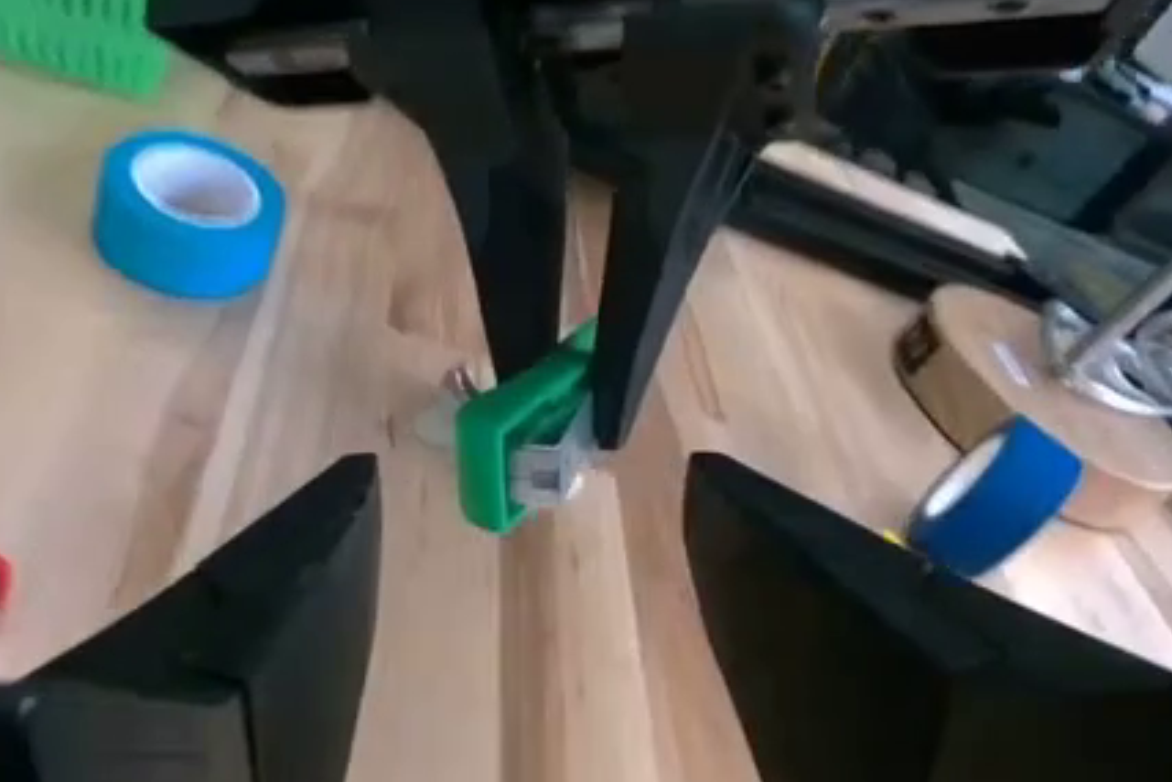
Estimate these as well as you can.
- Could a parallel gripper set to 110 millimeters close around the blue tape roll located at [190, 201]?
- yep
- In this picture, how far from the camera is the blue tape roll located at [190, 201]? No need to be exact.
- about 0.31 meters
